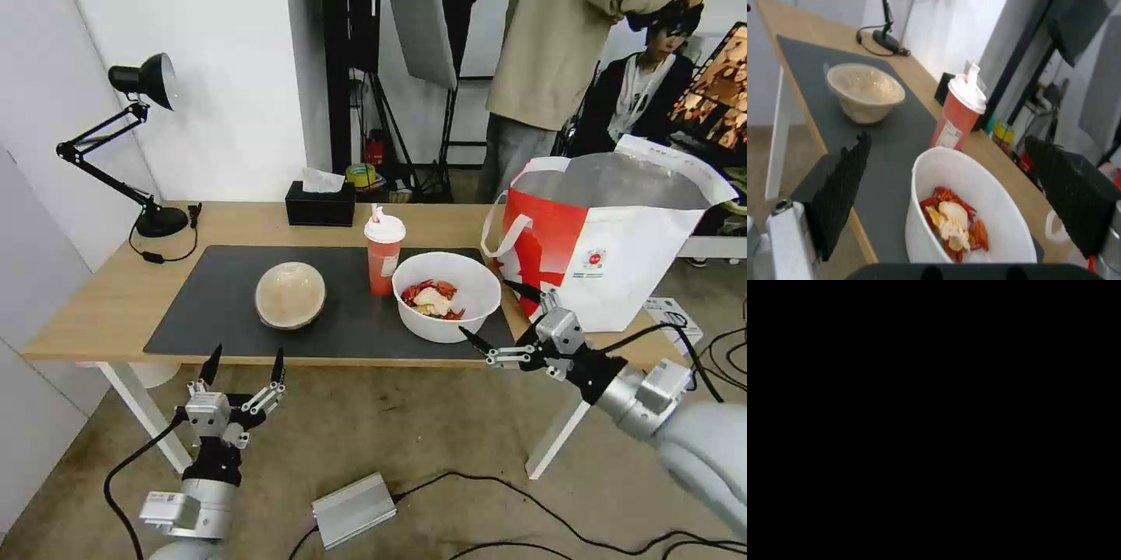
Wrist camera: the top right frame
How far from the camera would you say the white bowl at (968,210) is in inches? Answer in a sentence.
The scene depth at the white bowl at (968,210) is 15.9 inches.
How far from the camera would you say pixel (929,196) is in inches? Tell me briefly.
The scene depth at pixel (929,196) is 16.0 inches.
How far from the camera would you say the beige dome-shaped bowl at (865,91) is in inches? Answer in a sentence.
The scene depth at the beige dome-shaped bowl at (865,91) is 20.9 inches.
